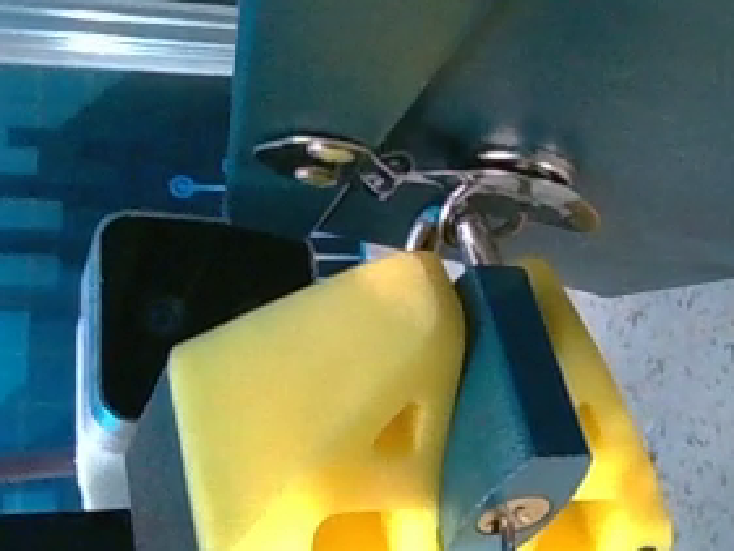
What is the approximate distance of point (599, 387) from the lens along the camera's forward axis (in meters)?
0.109

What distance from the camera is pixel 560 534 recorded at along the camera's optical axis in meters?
0.119

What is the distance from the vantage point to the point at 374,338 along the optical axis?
0.359 ft

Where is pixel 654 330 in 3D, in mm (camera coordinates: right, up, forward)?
(68, -13, 236)

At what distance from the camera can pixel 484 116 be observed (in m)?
0.095

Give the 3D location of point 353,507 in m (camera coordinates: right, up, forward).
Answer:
(-0.001, -0.024, 0.106)

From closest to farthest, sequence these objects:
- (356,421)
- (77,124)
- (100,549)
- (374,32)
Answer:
(374,32), (356,421), (100,549), (77,124)

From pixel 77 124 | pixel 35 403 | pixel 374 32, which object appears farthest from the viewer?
pixel 77 124

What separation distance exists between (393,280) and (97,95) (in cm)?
75.6

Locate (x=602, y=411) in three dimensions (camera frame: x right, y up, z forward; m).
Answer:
(0.026, -0.015, 0.109)

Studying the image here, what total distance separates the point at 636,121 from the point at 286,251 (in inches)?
4.93

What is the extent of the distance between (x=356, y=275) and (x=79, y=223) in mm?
713

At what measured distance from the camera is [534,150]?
0.347ft

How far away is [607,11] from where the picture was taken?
0.218 feet

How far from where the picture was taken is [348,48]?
0.267ft

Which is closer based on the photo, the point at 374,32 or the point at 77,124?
the point at 374,32

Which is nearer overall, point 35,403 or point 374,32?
point 374,32

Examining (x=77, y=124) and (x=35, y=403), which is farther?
(x=77, y=124)

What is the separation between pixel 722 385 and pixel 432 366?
4.66 inches

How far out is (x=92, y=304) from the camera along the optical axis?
0.627 ft

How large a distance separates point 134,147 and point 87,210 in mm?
61

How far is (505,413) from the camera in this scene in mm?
98
